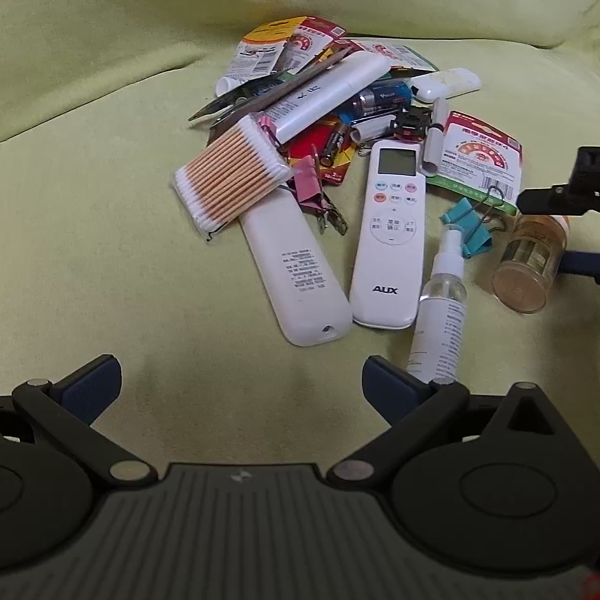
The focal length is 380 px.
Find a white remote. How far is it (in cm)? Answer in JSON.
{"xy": [293, 269], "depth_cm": 23.2}
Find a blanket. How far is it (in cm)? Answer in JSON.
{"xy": [12, 243], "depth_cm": 27.2}
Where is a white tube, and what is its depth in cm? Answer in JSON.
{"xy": [323, 96], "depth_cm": 29.0}
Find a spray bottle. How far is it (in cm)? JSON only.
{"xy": [440, 305], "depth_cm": 20.1}
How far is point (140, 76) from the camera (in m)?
0.409
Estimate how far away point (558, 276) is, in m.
0.213
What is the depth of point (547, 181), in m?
0.258
